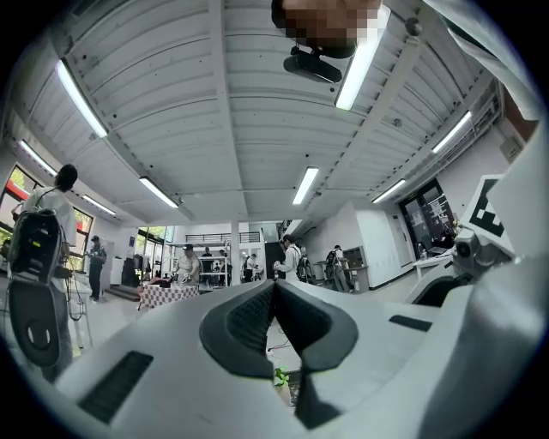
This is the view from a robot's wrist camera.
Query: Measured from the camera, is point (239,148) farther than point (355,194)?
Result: no
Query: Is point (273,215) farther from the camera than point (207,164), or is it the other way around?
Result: Point (273,215) is the farther one.
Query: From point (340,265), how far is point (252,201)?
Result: Around 3.5 m, point to point.
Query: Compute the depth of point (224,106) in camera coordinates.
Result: The depth is 1.1 m.
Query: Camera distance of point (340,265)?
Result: 3.9 m, roughly.
